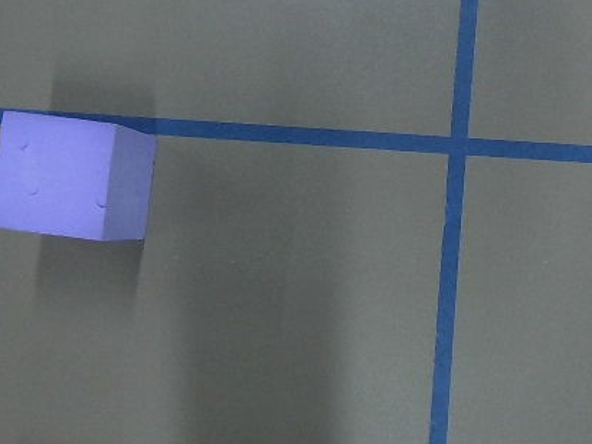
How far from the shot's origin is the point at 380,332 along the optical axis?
385 millimetres

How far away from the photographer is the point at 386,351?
0.384 m

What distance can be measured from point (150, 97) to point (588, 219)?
0.267 metres

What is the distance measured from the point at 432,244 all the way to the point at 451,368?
0.072 meters

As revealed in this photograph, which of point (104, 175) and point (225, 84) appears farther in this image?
point (225, 84)

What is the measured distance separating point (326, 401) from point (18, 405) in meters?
0.186

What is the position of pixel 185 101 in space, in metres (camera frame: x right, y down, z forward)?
(-0.066, -0.072, 0.403)

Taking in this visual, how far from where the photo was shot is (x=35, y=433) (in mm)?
413

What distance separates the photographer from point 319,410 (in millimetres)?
389

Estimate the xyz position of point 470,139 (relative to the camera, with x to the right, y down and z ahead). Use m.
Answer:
(0.101, -0.048, 0.378)

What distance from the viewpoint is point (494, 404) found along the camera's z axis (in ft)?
1.230

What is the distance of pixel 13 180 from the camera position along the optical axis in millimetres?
353

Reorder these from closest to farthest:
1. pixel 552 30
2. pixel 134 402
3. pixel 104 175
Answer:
1. pixel 104 175
2. pixel 552 30
3. pixel 134 402

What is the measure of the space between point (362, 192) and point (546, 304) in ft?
0.405

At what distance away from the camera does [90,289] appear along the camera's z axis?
0.409 metres

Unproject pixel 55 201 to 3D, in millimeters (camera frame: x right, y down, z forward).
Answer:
(-123, -11, 350)

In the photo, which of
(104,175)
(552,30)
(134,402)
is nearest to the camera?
(104,175)

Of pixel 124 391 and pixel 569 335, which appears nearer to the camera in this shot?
pixel 569 335

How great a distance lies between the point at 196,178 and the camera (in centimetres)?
40.1

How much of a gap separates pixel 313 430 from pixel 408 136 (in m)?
0.180

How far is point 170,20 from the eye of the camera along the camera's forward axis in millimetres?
404

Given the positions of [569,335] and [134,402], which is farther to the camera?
[134,402]

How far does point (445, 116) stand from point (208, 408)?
0.221m
